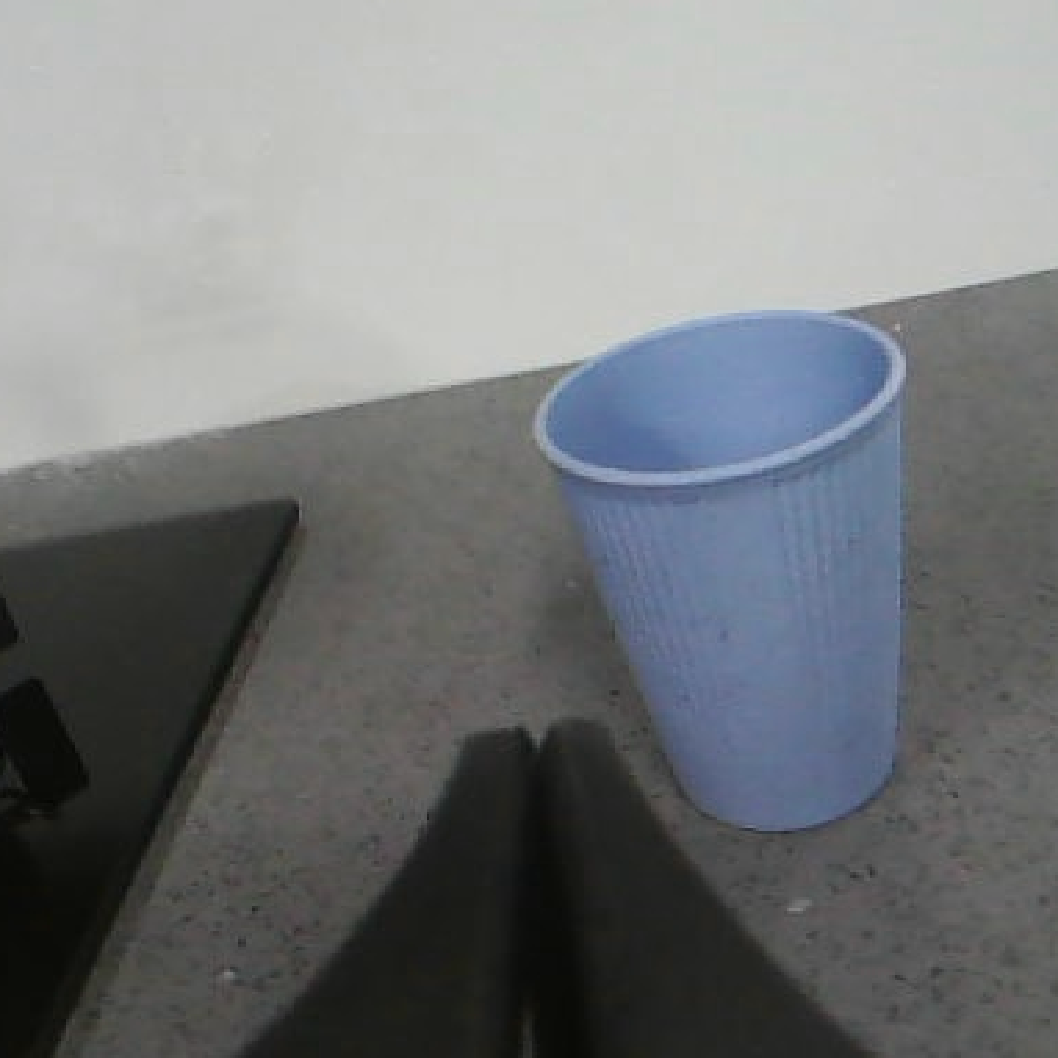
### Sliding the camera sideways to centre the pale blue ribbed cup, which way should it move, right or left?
right

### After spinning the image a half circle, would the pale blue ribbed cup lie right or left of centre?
left

